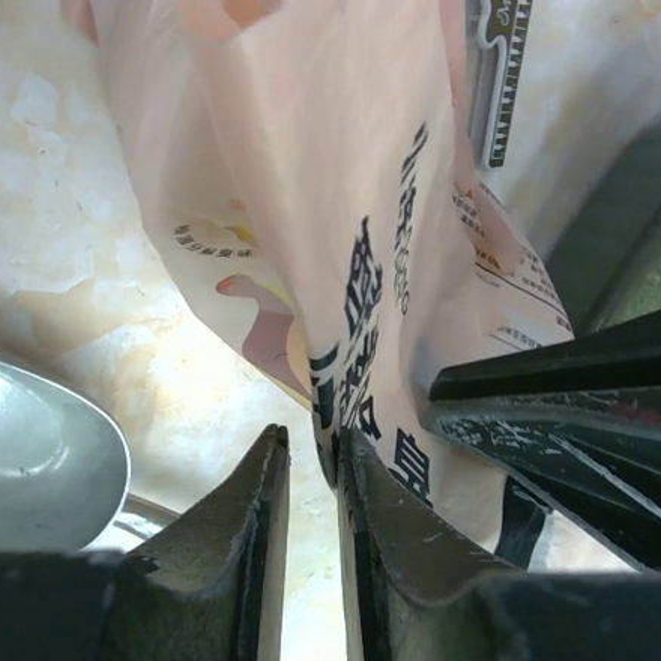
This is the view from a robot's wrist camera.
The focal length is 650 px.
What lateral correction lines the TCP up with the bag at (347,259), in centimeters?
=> 0.7 right
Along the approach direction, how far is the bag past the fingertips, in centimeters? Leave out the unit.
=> 1.5
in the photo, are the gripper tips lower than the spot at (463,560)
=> no
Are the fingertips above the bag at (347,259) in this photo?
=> no
